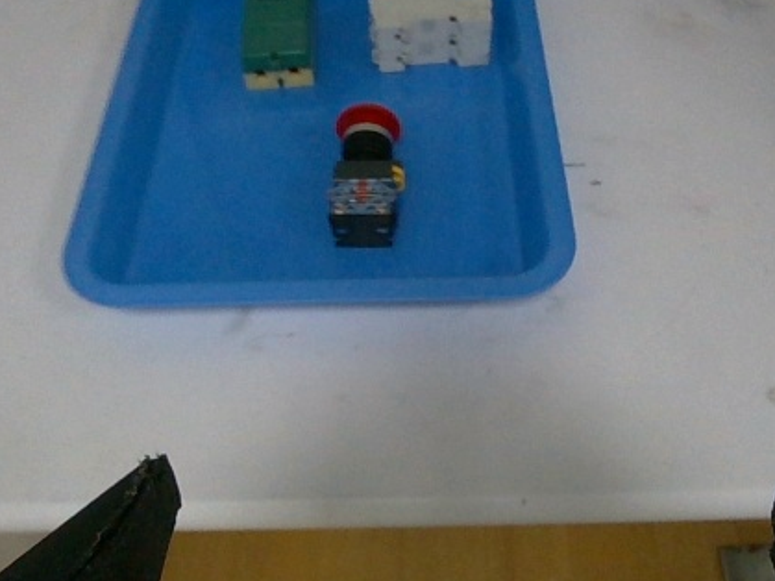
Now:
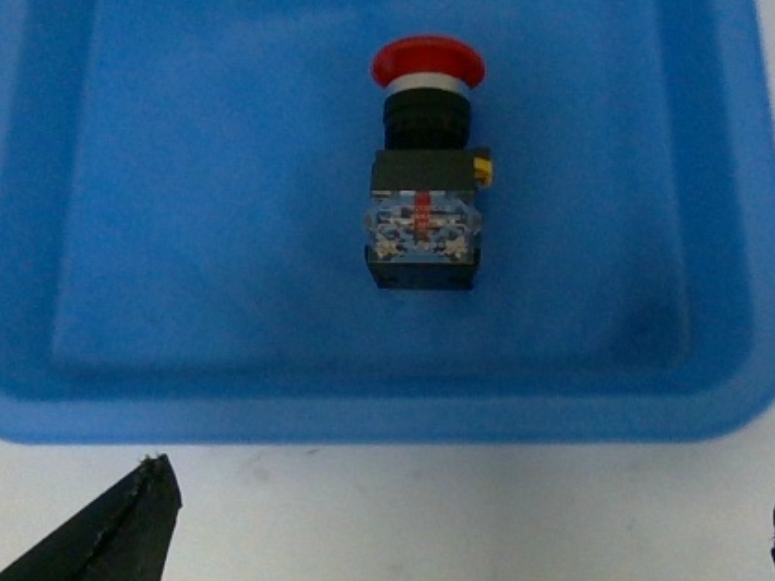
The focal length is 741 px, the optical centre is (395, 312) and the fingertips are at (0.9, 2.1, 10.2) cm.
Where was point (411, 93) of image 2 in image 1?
[358, 133]
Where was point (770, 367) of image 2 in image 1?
[560, 258]
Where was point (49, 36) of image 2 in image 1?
[144, 107]
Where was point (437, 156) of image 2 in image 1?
[372, 163]
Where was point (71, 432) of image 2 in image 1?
[143, 298]
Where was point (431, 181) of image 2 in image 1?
[368, 173]
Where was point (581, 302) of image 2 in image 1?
[460, 252]
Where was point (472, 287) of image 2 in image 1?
[393, 243]
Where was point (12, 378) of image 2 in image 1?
[108, 275]
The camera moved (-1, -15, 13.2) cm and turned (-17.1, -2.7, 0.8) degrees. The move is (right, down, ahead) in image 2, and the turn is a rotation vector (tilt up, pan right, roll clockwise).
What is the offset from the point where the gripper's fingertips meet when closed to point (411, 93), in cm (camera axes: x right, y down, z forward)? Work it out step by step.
Same point in image 1: (358, 133)
Lens distortion: small
With the camera's turn undone = (358, 133) rotated by (17.1, 2.7, -0.8) degrees = (386, -127)
Parallax in y = -127 - 93 = -220 px
Pixels from centre = -127 - 312 = -439 px
Depth = (focal length × move down - pixels from centre × move ahead) / parallax = (741 × (-15) - (-439) × 13.2) / (-220) = (-11115 - (-5794.8)) / (-220) = -5320.2 / (-220) = 24.2 cm
Right of the camera = (x - centre x) × depth / focal length = (411 - 395) × 24.2 / 741 = 0.5 cm
Down from the camera = (y - centre y) × depth / focal length = (93 - 312) × 24.2 / 741 = -7.2 cm
Offset = (right, down, depth) - fingertips = (0.5, -7.2, 24.2) - (0.9, 2.1, 10.2) = (-0.4, -9.3, 14.0) cm
Between the fingers? no
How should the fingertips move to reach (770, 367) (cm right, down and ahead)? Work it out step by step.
Same point in image 1: (560, 258)
Lens distortion: small
With the camera's turn undone = (560, 258) rotated by (17.1, 2.7, -0.8) degrees = (608, 18)
Parallax in y = 18 - 367 = -349 px
Pixels from centre = 18 - 312 = -294 px
Depth = (focal length × move down - pixels from centre × move ahead) / parallax = (741 × (-15) - (-294) × 13.2) / (-349) = (-11115 - (-3880.8)) / (-349) = -7234.2 / (-349) = 20.7 cm
Right of the camera = (x - centre x) × depth / focal length = (770 - 395) × 20.7 / 741 = 10.5 cm
Down from the camera = (y - centre y) × depth / focal length = (367 - 312) × 20.7 / 741 = 1.5 cm
Offset = (right, down, depth) - fingertips = (10.5, 1.5, 20.7) - (0.9, 2.1, 10.2) = (9.6, -0.6, 10.5) cm
Between the fingers? no
